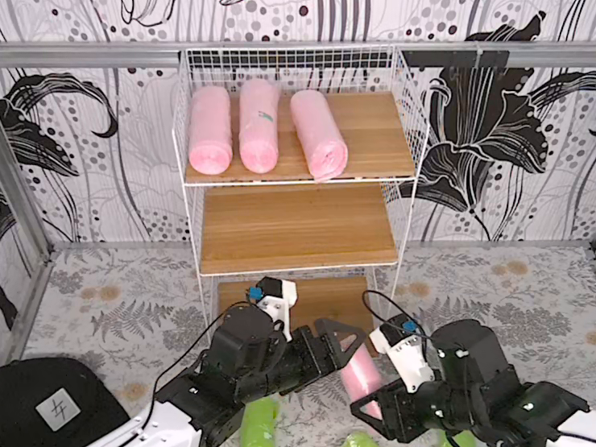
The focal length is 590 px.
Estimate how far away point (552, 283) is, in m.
1.175
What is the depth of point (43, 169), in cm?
113.0
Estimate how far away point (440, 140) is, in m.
1.094
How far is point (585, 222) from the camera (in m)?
1.242
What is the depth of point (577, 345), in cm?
107.3
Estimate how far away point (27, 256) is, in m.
1.229
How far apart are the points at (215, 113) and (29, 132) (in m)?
0.492
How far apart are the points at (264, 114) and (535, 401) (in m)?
0.459
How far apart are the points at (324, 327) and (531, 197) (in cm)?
69.9
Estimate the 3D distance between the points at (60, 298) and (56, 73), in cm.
41.5
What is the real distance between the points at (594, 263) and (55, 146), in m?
1.102
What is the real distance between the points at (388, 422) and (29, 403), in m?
0.562
